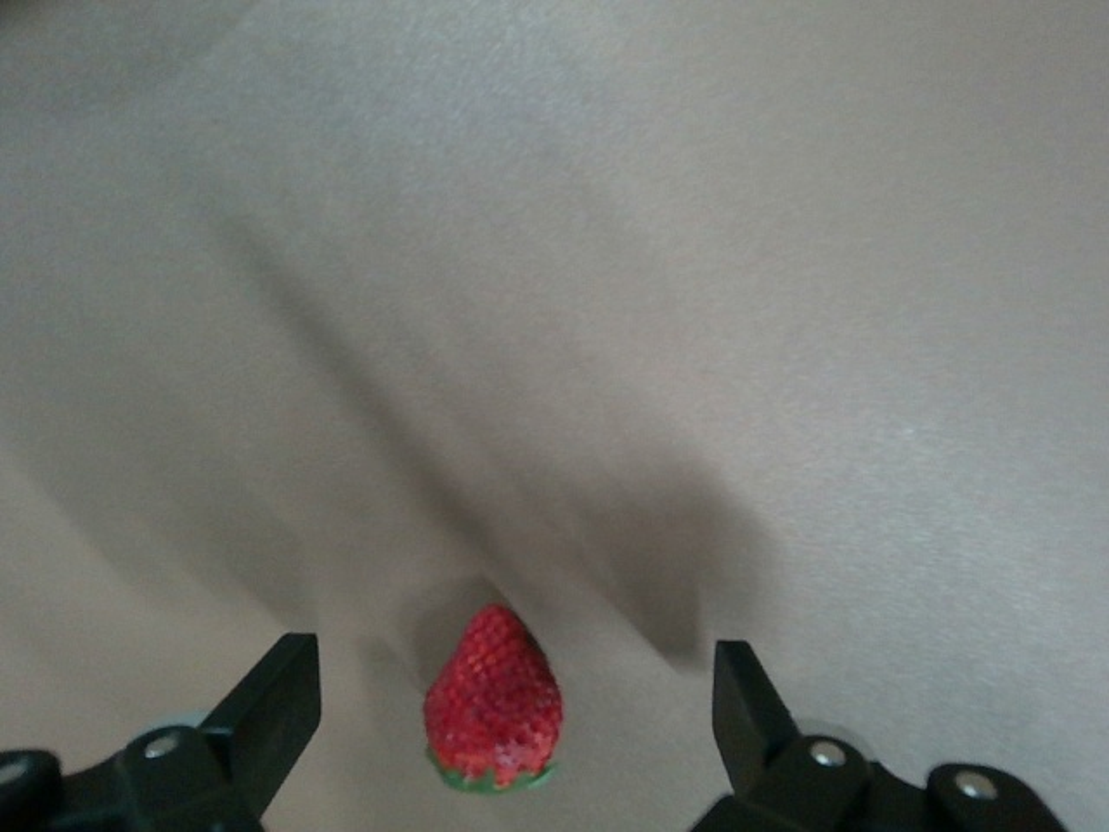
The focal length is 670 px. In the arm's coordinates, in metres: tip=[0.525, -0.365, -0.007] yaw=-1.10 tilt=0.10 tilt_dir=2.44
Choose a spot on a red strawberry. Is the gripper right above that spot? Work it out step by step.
Red strawberry: pixel (494, 701)
Going straight down, the gripper lands at: (517, 677)
Offset right in the picture ≈ -0.001 m
Offset up in the picture ≈ 0.006 m, after correcting for the viewing angle (in raw pixels, the point is below the landing spot)
Picture right, in the arm's axes = (cos(yaw), sin(yaw)) = (cos(-1.10), sin(-1.10)) = (0.454, -0.891)
Picture up, in the arm's axes = (-sin(yaw), cos(yaw)) = (0.891, 0.454)
Move = offset right × picture right + offset up × picture up = -0.001 × (0.454, -0.891) + 0.006 × (0.891, 0.454) = (0.005, 0.004) m
New position = tip + move = (0.525, -0.365) + (0.005, 0.004) = (0.530, -0.361) m
Distance to move = √(0.005² + 0.004²) = 0.006 m
Lined up (within 0.02 m)? 0.006 < 0.02, so yes
